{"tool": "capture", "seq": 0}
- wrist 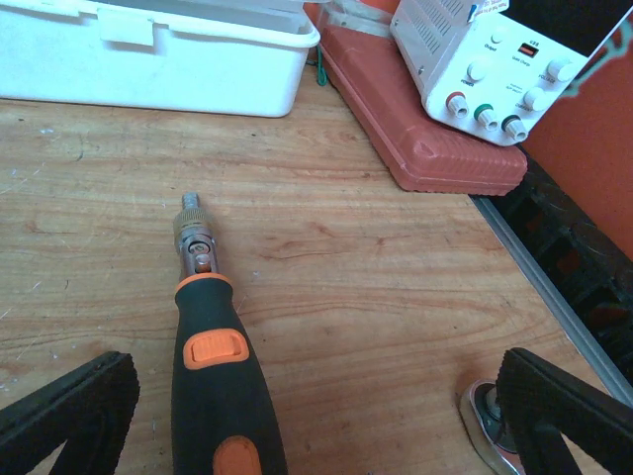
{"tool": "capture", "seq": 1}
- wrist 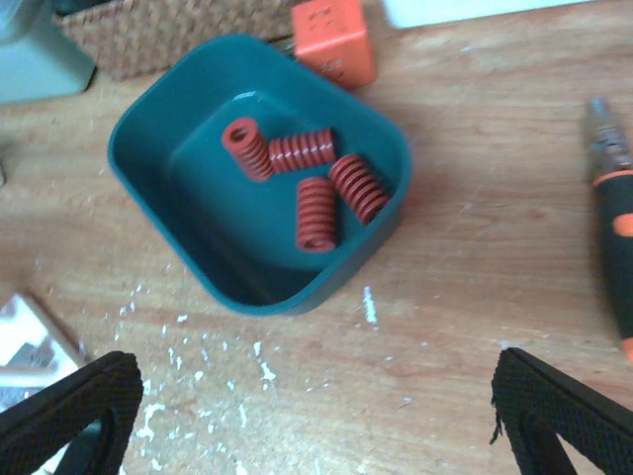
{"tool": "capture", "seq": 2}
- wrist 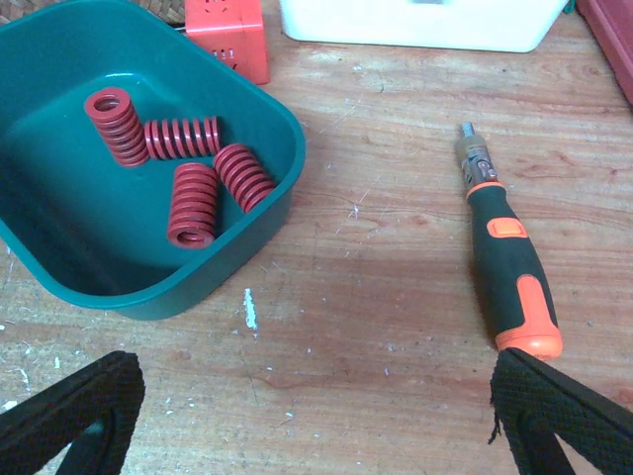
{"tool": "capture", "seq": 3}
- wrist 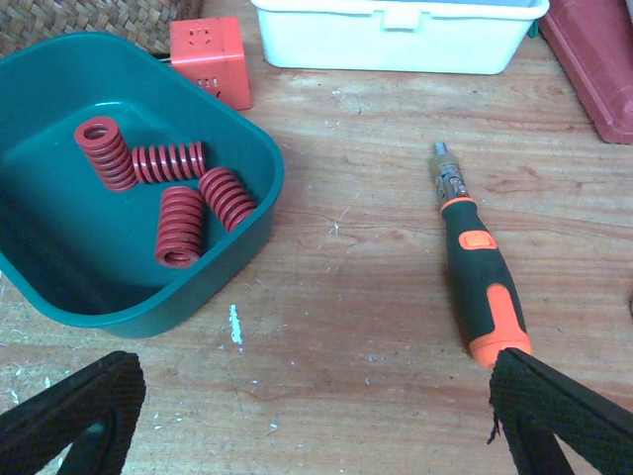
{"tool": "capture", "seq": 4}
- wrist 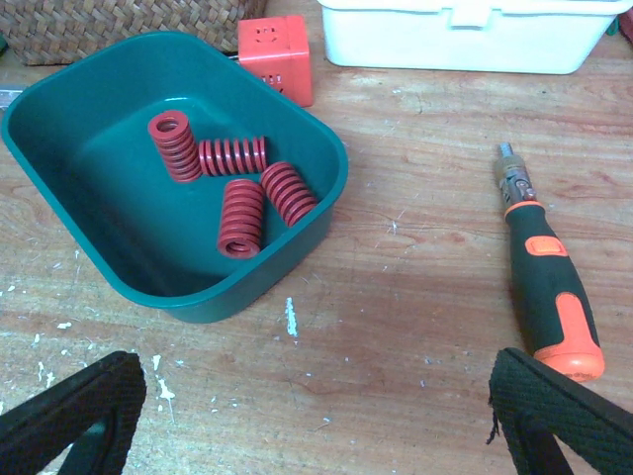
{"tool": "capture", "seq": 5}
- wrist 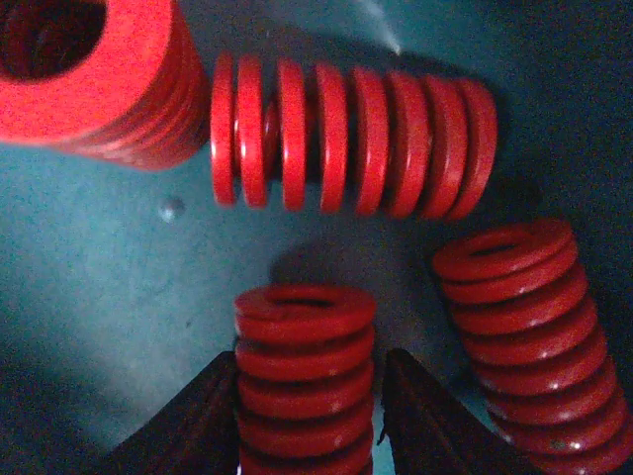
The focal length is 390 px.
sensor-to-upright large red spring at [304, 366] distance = 6.9 cm
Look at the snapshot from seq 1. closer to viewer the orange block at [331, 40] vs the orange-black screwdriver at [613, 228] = the orange-black screwdriver
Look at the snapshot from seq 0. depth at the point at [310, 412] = 16.9 cm
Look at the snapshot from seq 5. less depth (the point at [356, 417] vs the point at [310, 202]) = the point at [356, 417]
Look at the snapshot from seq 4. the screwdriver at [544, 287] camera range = 22.7 cm
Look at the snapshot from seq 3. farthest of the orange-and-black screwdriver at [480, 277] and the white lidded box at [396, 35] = the white lidded box
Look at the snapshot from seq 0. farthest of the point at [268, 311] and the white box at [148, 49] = the white box at [148, 49]
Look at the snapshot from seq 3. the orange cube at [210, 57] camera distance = 30.8 cm
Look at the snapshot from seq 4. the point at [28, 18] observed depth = 36.4 cm
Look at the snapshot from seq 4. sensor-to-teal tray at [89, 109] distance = 32.3 cm
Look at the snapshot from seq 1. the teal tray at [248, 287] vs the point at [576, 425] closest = the point at [576, 425]
